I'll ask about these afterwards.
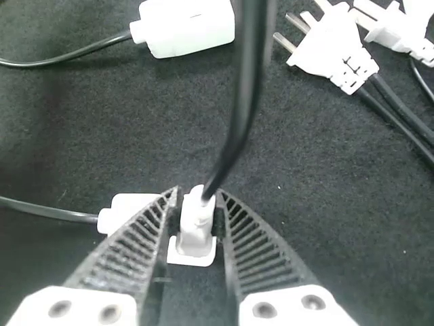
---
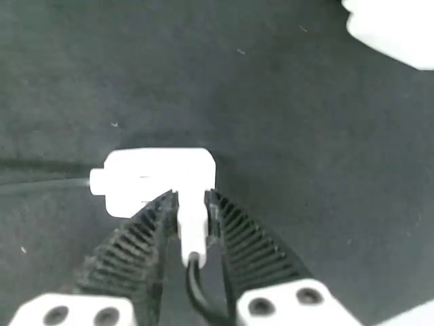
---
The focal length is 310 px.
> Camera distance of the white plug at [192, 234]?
~11.8 centimeters
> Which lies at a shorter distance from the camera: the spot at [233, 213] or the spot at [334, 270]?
the spot at [233, 213]
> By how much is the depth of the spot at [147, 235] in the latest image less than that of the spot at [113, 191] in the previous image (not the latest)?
5.4 centimeters
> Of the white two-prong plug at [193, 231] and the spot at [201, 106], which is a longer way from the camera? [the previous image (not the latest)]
the spot at [201, 106]
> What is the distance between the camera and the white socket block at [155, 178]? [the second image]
~14.0 centimeters
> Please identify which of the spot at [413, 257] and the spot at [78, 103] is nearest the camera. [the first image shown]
the spot at [413, 257]
